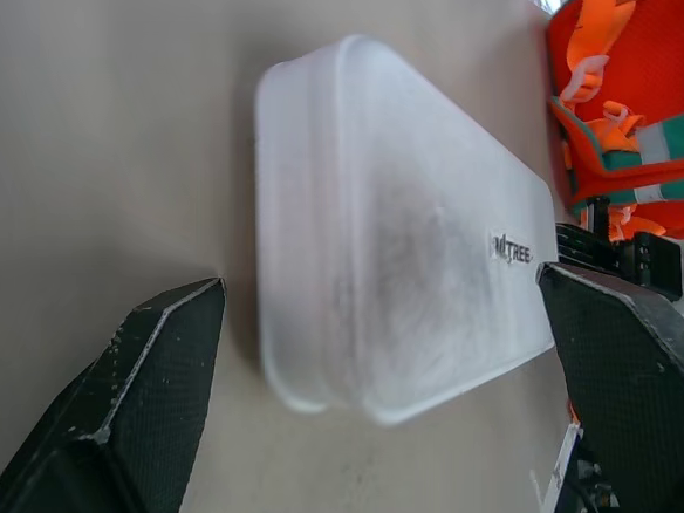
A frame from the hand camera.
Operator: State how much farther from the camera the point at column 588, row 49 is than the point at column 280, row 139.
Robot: roughly 255 mm
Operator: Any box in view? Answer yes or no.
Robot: yes
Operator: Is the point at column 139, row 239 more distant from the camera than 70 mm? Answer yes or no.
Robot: yes
